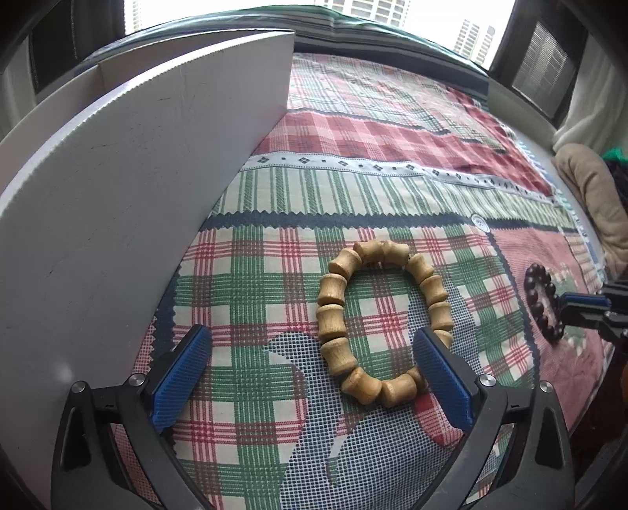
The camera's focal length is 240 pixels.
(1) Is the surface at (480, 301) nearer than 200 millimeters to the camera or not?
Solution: Yep.
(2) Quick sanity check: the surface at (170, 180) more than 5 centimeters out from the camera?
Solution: Yep.
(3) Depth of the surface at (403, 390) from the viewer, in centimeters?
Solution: Around 9.3 centimeters.
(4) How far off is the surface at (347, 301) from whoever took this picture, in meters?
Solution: Around 0.128 meters.
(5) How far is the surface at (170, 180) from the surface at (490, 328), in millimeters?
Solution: Around 204 millimeters.
